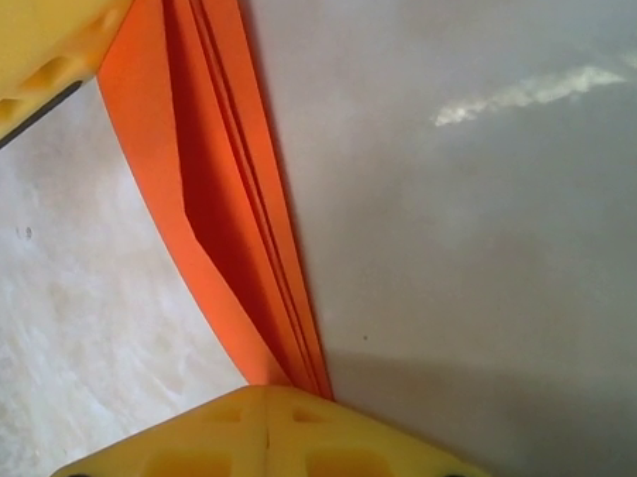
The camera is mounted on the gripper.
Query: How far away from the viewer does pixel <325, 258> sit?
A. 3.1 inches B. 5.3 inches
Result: A.
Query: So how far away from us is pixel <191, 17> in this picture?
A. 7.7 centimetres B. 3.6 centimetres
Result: A.
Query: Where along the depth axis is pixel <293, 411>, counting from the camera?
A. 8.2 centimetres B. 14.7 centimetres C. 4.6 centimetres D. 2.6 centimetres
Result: A.
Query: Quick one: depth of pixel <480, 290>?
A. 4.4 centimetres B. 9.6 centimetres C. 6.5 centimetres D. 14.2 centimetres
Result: C.
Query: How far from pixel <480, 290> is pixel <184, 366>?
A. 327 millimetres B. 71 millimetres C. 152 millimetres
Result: B.
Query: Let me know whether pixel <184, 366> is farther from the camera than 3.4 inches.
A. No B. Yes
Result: B.
